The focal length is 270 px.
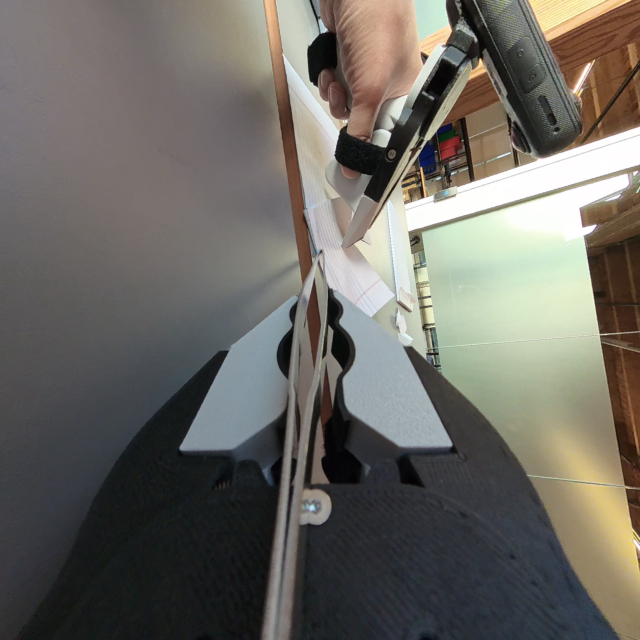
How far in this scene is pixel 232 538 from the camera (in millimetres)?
46

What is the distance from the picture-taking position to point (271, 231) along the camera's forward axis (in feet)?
0.566

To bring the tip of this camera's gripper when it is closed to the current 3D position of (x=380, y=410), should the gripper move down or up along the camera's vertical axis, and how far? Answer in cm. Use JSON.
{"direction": "down", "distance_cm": 3.8}

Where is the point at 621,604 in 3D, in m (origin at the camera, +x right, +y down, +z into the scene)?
(1.868, 1.761, 1.664)

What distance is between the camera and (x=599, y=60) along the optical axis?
3.196m

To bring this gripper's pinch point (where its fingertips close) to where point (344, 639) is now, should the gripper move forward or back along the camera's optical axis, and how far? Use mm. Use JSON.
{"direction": "back", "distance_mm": 116}

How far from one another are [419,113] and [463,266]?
6.829 feet

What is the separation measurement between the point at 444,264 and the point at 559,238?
677 mm

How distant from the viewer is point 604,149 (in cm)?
156.2

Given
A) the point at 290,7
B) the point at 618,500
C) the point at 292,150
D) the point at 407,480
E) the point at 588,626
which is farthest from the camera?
the point at 618,500

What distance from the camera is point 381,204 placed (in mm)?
233

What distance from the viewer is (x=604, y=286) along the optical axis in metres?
3.917

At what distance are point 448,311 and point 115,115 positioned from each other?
220.9 cm

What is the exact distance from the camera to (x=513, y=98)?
0.549 feet

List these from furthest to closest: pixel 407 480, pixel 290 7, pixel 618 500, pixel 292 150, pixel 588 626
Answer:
pixel 618 500 > pixel 290 7 > pixel 292 150 > pixel 407 480 > pixel 588 626

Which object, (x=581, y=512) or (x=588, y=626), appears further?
(x=581, y=512)

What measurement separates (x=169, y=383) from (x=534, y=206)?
92.70 inches

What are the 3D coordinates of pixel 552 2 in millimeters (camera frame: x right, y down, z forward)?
(554, -755, 639)

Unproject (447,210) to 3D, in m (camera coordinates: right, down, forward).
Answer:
(0.927, -0.796, 1.957)

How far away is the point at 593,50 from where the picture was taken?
697mm

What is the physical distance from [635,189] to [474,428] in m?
2.505

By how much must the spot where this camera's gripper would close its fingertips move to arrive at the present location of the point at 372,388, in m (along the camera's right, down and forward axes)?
(0.017, 0.034, -0.074)

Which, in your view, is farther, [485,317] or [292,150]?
[485,317]

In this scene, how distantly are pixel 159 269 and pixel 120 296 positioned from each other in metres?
0.018

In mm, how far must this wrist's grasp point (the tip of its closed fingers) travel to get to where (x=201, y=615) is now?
128

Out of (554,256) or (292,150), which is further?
(554,256)

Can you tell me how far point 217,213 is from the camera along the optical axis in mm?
134
